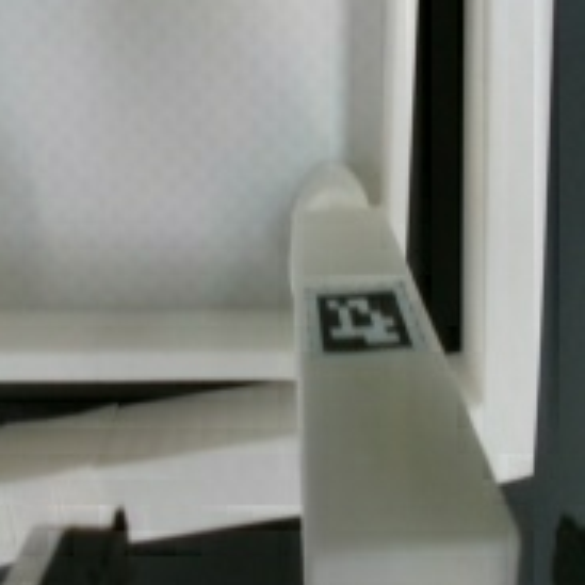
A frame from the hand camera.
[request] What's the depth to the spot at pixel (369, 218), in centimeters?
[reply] approx. 16.3 cm
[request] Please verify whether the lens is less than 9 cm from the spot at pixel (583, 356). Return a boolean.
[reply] false
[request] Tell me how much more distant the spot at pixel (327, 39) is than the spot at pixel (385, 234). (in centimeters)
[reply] approx. 4.0 cm
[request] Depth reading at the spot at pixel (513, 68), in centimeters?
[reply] approx. 16.7 cm
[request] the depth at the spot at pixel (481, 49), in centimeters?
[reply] approx. 17.2 cm
